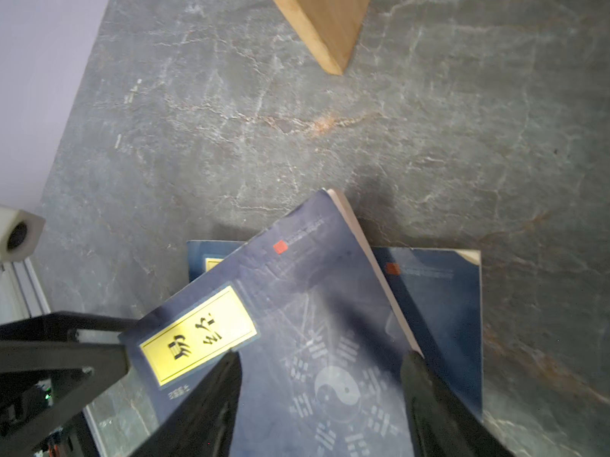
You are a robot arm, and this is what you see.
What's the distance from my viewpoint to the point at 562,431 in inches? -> About 3.9 inches.
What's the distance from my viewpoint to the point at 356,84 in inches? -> About 6.2 inches.
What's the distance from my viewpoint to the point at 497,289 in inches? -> About 4.5 inches.
